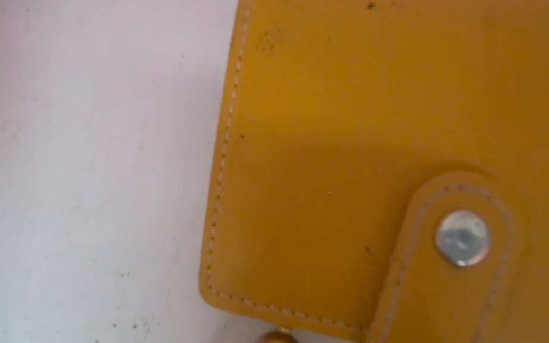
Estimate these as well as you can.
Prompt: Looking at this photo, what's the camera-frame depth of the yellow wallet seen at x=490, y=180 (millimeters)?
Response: 83mm

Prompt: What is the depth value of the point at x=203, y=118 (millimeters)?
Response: 108mm

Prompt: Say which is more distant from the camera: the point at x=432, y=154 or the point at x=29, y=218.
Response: the point at x=29, y=218

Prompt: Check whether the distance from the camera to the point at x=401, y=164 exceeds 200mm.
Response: no

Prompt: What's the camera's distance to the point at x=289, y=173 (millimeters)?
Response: 91mm

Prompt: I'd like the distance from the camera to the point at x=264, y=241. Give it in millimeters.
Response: 91mm

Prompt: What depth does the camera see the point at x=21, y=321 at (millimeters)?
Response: 105mm

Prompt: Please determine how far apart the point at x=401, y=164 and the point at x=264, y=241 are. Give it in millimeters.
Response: 34mm

